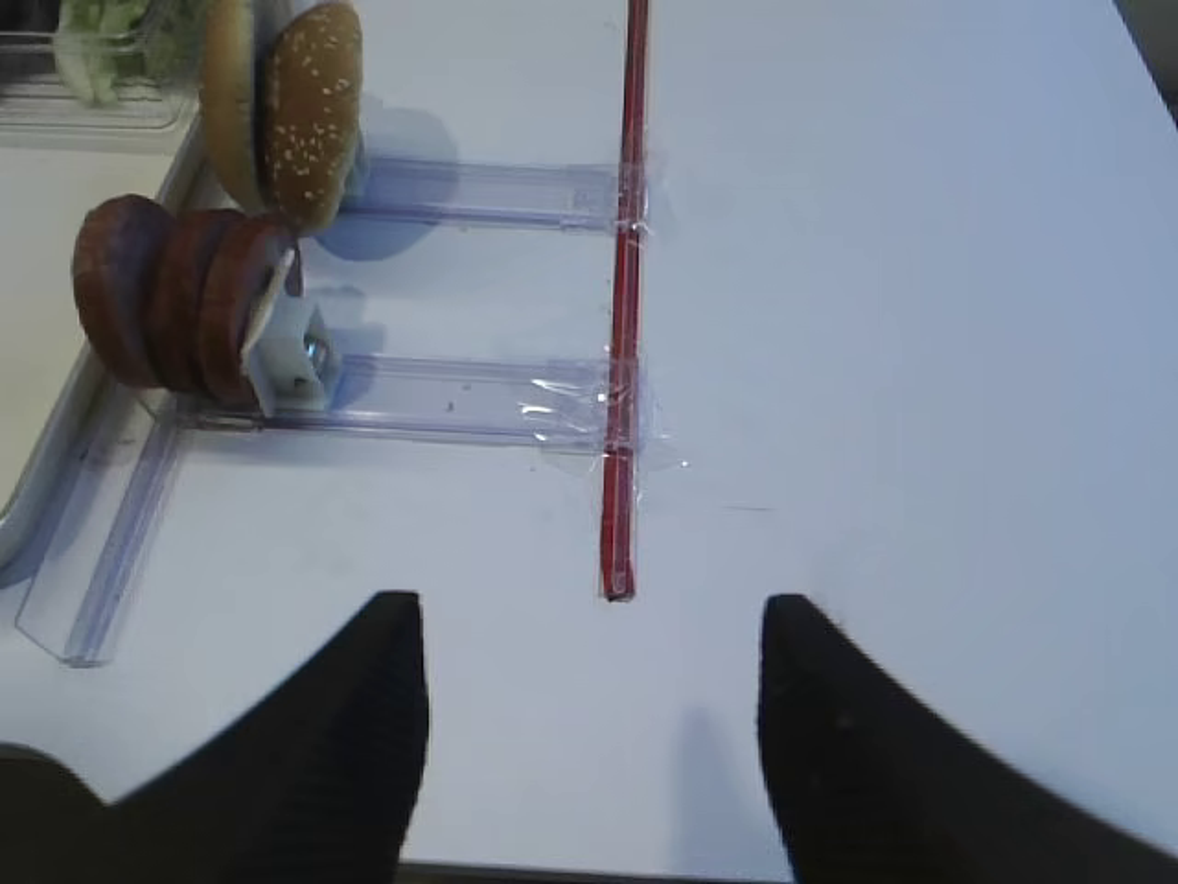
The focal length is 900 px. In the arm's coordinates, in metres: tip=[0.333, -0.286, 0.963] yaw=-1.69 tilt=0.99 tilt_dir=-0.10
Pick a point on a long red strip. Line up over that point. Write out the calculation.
Long red strip: pixel (628, 262)
Going straight down, the gripper lands at: (599, 865)
Error right in the picture ~ 0.013 m
Error up in the picture ~ 0.235 m
Picture right, in the arm's axes = (cos(yaw), sin(yaw)) = (cos(-1.69), sin(-1.69)) = (-0.119, -0.993)
Picture up, in the arm's axes = (-sin(yaw), cos(yaw)) = (0.993, -0.119)
Move = error right * picture right + error up * picture up = 0.013 * (-0.119, -0.993) + 0.235 * (0.993, -0.119) = (0.232, -0.041) m
Goal = tip + move = (0.333, -0.286) + (0.232, -0.041) = (0.565, -0.327) m
Distance to move = sqrt(0.232**2 + (-0.041)**2) = 0.236 m
Lined up already (within 0.02 m)? 0.236 >= 0.02, so no
